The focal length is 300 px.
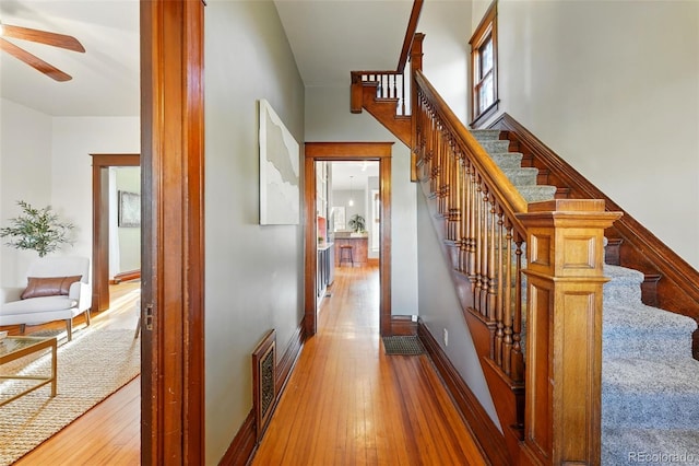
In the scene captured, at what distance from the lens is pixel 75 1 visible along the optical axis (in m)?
2.11

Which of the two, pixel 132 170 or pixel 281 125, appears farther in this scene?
pixel 132 170

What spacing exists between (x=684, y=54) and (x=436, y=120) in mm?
1390

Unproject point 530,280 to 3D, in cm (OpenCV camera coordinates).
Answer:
(66, 17, 111)

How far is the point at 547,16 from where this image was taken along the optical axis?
293 centimetres

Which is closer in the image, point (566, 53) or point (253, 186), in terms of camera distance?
point (253, 186)

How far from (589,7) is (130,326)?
18.4 ft

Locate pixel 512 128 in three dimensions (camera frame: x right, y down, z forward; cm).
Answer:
(187, -119, 349)

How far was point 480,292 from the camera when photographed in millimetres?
1639

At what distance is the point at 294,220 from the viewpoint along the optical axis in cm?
269

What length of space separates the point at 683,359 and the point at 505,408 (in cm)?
96

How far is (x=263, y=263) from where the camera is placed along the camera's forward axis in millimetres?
1912

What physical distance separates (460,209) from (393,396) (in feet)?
4.69

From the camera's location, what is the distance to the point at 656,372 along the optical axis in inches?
52.7

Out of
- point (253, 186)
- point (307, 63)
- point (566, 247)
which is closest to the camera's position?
point (566, 247)

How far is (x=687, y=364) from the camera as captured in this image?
4.72 ft

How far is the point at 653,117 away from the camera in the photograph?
1865 mm

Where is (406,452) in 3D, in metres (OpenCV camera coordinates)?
(0.31, 1.20, 1.67)

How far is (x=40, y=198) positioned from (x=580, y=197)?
624 cm

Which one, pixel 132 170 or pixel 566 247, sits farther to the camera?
pixel 132 170

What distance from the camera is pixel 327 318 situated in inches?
162

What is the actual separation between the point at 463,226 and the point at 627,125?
1371mm

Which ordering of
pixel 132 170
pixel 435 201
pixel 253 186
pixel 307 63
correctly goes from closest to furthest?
pixel 253 186
pixel 435 201
pixel 307 63
pixel 132 170
